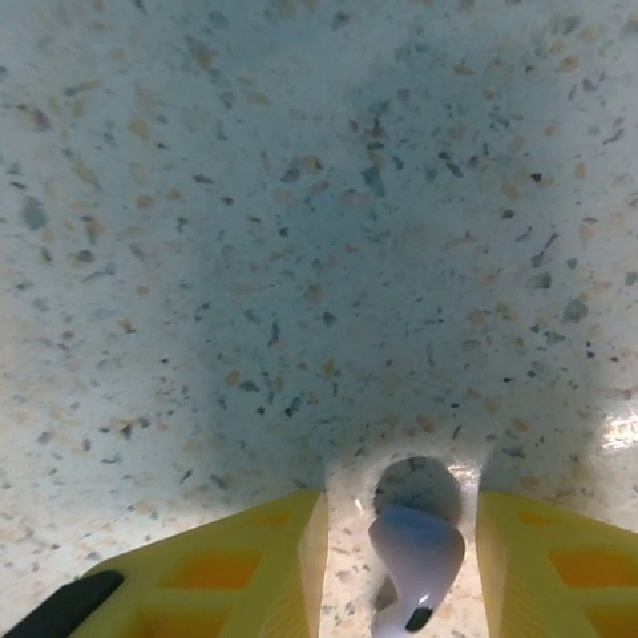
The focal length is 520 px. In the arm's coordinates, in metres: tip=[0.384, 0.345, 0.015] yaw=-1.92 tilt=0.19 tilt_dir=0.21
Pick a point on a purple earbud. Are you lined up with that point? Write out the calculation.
Purple earbud: pixel (416, 552)
Where the gripper would land: (401, 517)
Error right in the picture ≈ 0.003 m
Error up in the picture ≈ 0.000 m
Picture right, in the arm's axes = (cos(yaw), sin(yaw)) = (cos(-1.92), sin(-1.92)) = (-0.342, -0.940)
Picture up, in the arm's axes = (-sin(yaw), cos(yaw)) = (0.940, -0.342)
Move = error right * picture right + error up * picture up = 0.003 * (-0.342, -0.940) + 0.000 * (0.940, -0.342) = (-0.001, -0.003) m
New position = tip + move = (0.384, 0.345) + (-0.001, -0.003) = (0.383, 0.342) m
Distance to move = sqrt((-0.001)^2 + (-0.003)^2) = 0.003 m
Lined up (within 0.02 m)? 0.003 < 0.02, so yes
